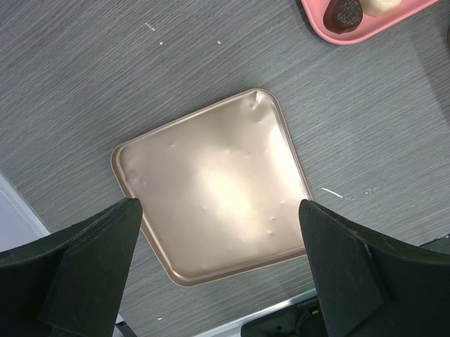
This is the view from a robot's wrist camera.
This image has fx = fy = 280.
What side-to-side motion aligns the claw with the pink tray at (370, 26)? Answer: Right: 12.9 centimeters
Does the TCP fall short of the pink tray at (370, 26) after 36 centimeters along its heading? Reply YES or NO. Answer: NO
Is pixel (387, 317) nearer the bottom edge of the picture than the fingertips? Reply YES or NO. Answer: YES
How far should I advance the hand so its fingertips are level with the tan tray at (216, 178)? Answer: Around 10.0 centimeters
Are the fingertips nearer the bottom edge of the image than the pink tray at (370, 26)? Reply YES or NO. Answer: YES
